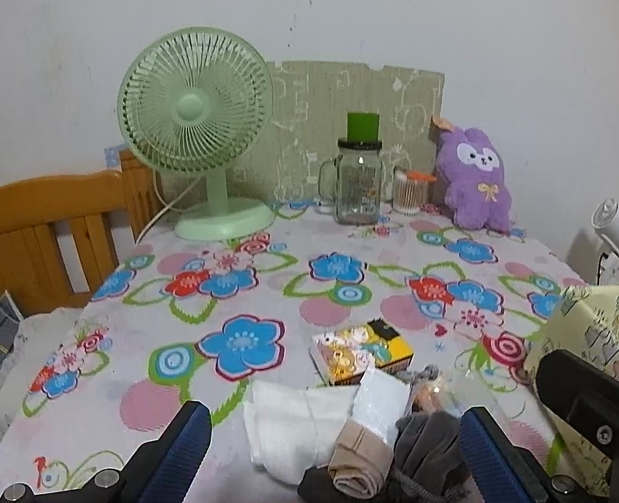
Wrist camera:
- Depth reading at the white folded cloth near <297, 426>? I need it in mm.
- 204 mm
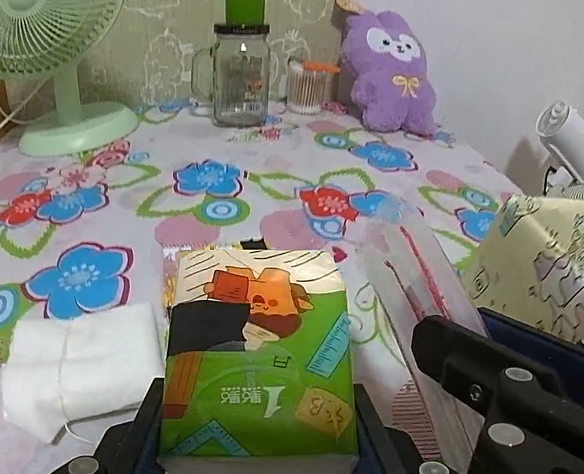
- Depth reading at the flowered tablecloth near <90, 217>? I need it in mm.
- 334 mm
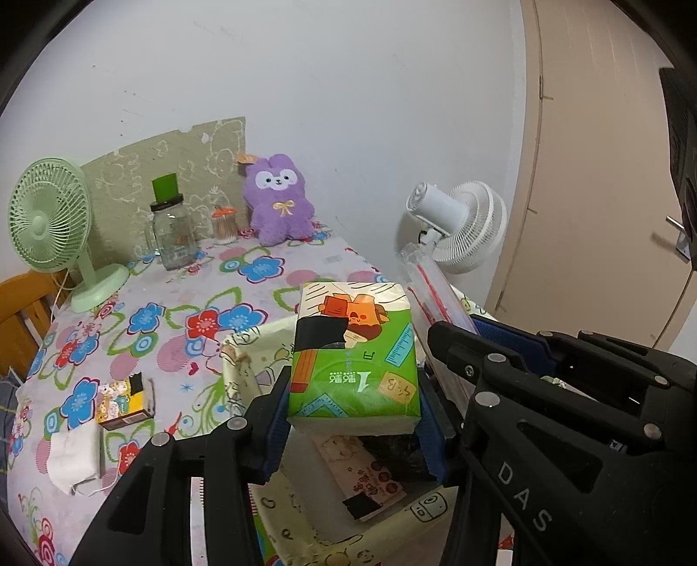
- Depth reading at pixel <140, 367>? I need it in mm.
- 253 mm
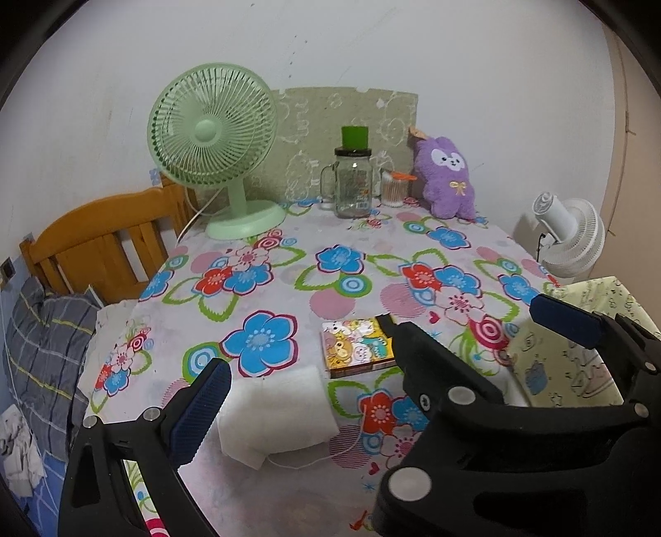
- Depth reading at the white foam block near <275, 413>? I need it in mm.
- 168 mm
